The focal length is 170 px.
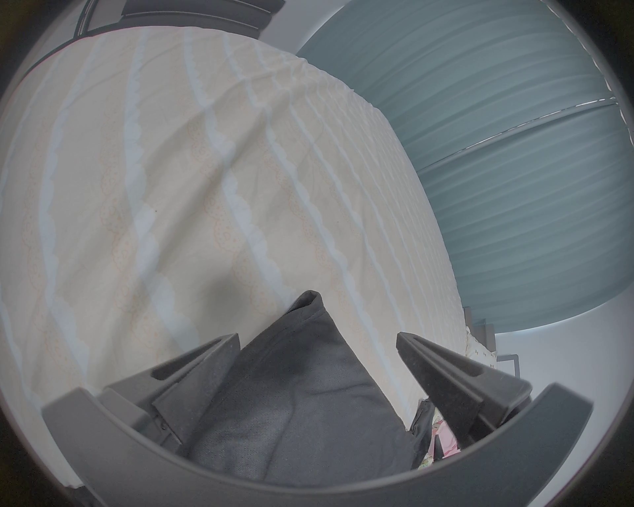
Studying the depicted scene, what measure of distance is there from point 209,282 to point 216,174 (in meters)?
0.085

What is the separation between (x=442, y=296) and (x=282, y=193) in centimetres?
65.6

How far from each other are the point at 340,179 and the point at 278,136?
107 millimetres

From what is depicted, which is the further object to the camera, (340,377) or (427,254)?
(427,254)

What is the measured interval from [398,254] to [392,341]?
164 millimetres

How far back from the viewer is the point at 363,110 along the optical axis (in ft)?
1.713

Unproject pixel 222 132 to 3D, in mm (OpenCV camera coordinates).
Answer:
(-87, -112, 126)

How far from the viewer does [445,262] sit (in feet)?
2.465

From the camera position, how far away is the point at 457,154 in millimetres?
849

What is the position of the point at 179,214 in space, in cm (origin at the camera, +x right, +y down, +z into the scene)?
(-9.2, -2.6, 9.5)

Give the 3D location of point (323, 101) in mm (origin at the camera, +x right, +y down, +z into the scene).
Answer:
(16, -335, 301)

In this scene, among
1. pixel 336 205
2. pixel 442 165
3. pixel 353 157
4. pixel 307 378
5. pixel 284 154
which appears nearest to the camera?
pixel 307 378

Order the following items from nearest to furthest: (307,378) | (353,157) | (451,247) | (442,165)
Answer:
(307,378) < (353,157) < (442,165) < (451,247)

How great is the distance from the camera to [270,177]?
0.514 ft

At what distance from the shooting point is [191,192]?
0.335 ft

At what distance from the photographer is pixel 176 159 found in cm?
9.7

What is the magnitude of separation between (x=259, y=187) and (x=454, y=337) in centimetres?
92.9

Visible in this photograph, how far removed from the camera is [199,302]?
95 millimetres

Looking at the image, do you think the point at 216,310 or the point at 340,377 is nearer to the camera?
the point at 216,310

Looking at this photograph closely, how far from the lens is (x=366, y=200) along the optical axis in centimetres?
28.2

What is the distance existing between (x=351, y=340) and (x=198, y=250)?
6.69 inches

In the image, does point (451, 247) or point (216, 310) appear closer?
point (216, 310)

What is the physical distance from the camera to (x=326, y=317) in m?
0.151
